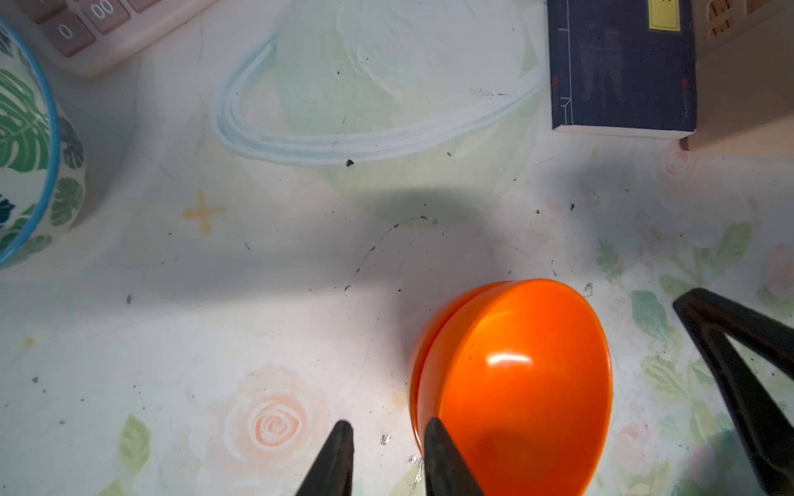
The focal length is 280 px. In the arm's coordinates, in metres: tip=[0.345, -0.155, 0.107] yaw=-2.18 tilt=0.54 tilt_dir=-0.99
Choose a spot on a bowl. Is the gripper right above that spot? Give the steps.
Bowl: pixel (511, 373)
Going straight down, the gripper lands at: (357, 350)
Offset right in the image ≈ 0.090 m
Offset up in the image ≈ -0.009 m
Image right, in the arm's axes = (cos(yaw), sin(yaw)) = (cos(-2.18), sin(-2.18)) = (-0.572, -0.820)
Image up, in the arm's axes = (-sin(yaw), cos(yaw)) = (0.820, -0.572)
Move = offset right × image right + offset up × image up = 0.090 × (-0.572, -0.820) + (-0.009) × (0.820, -0.572) = (-0.059, -0.069) m
Goal = tip + move = (0.345, -0.155) + (-0.059, -0.069) = (0.286, -0.224) m
Distance to move = √((-0.059)² + (-0.069)²) = 0.091 m
Lined up (within 0.02 m)? 0.091 ≥ 0.02, so no
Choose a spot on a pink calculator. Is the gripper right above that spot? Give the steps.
Pink calculator: pixel (87, 35)
Going straight down, the gripper lands at: (357, 350)
Offset right in the image ≈ -0.140 m
Offset up in the image ≈ 0.163 m
Image right, in the arm's axes = (cos(yaw), sin(yaw)) = (cos(-2.18), sin(-2.18)) = (-0.572, -0.820)
Image up, in the arm's axes = (-sin(yaw), cos(yaw)) = (0.820, -0.572)
Move = offset right × image right + offset up × image up = -0.140 × (-0.572, -0.820) + 0.163 × (0.820, -0.572) = (0.214, 0.022) m
Goal = tip + move = (0.345, -0.155) + (0.214, 0.022) = (0.559, -0.133) m
Distance to move = √(0.214² + 0.022²) = 0.215 m
Lined up (within 0.02 m)? 0.215 ≥ 0.02, so no
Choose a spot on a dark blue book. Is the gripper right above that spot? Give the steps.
Dark blue book: pixel (621, 45)
Going straight down, the gripper lands at: (357, 350)
Offset right in the image ≈ 0.209 m
Offset up in the image ≈ 0.218 m
Image right, in the arm's axes = (cos(yaw), sin(yaw)) = (cos(-2.18), sin(-2.18)) = (-0.572, -0.820)
Image up, in the arm's axes = (-sin(yaw), cos(yaw)) = (0.820, -0.572)
Move = offset right × image right + offset up × image up = 0.209 × (-0.572, -0.820) + 0.218 × (0.820, -0.572) = (0.059, -0.296) m
Goal = tip + move = (0.345, -0.155) + (0.059, -0.296) = (0.404, -0.451) m
Distance to move = √(0.059² + (-0.296)²) = 0.302 m
Lined up (within 0.02 m)? 0.302 ≥ 0.02, so no
